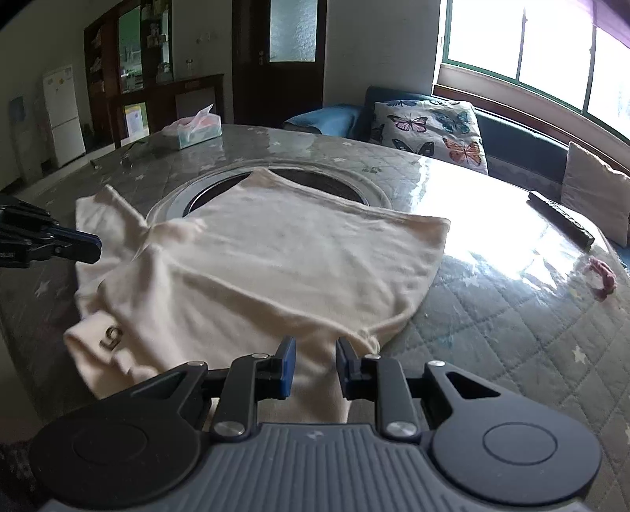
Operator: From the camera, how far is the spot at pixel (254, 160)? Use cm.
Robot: I'd say 49.8 cm.
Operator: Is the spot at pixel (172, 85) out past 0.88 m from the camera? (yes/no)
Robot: yes
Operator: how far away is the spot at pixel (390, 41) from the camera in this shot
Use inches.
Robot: It's about 59.5 in away.
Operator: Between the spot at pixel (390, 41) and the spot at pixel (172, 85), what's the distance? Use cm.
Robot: Best guess: 191.6 cm.
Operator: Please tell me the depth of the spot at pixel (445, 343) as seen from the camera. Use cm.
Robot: The depth is 21.3 cm.
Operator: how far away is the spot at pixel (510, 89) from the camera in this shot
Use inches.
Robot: Its depth is about 67.1 in.
